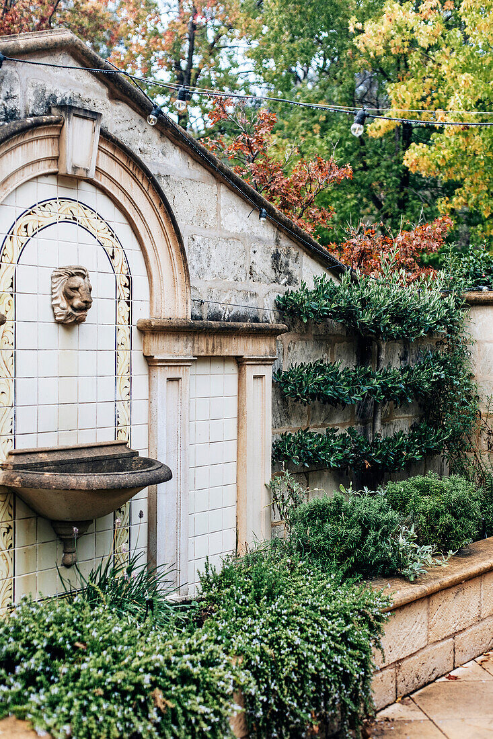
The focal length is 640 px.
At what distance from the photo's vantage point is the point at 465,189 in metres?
10.5

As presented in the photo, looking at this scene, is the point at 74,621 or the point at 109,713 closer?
the point at 109,713

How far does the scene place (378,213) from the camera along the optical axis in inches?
527

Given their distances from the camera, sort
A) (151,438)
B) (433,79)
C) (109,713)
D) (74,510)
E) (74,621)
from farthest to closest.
(433,79) → (151,438) → (74,510) → (74,621) → (109,713)

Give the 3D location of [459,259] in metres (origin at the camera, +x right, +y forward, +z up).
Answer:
(2.29, 6.94, 1.19)

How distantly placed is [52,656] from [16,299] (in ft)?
5.92

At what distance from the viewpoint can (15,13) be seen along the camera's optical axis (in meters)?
10.6

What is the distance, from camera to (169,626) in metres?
3.08

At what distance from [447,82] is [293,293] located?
23.2 ft

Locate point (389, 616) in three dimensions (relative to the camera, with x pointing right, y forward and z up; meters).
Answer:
(0.79, 3.59, -1.38)

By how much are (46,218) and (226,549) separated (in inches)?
102

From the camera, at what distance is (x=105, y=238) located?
389 cm

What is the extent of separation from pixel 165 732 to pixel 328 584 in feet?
4.62

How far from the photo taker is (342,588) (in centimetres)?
359

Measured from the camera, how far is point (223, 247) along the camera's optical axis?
465cm

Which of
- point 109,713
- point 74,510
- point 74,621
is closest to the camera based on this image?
point 109,713

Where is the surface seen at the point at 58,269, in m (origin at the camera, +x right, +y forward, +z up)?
(-1.05, 3.61, 0.56)

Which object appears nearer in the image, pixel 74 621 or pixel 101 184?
pixel 74 621

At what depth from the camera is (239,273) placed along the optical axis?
4770mm

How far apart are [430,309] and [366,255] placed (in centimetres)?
190

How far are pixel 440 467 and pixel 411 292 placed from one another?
6.67 feet

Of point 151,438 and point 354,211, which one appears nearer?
point 151,438

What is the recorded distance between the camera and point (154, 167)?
4176 millimetres
